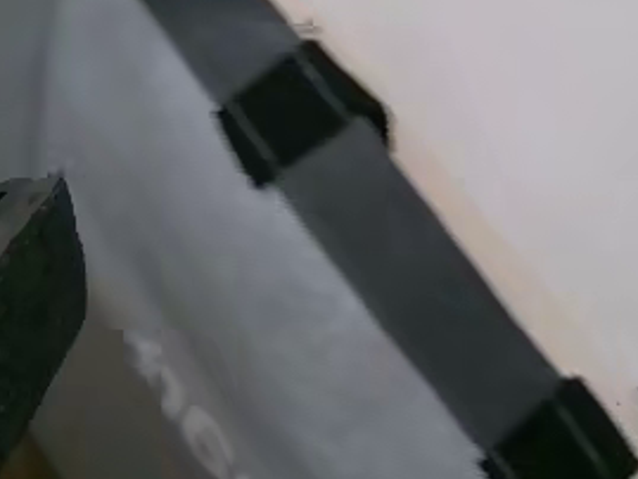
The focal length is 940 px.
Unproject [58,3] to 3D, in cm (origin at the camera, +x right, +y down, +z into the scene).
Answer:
(-7.7, -7.1, 28.7)

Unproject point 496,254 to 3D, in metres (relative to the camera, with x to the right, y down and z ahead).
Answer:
(0.140, 0.012, 0.730)

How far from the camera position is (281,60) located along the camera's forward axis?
0.827ft

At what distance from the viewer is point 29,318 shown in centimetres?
10.8

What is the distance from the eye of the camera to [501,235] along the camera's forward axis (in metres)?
0.741

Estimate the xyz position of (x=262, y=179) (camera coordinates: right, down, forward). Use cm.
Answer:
(-1.5, -1.7, 26.4)

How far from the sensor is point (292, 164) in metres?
0.255

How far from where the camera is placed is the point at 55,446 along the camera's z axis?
540 mm

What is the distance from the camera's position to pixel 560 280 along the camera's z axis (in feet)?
2.354

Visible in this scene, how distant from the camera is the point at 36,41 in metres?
0.294

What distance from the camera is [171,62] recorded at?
0.270 m

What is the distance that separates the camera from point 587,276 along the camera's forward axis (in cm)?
69.5
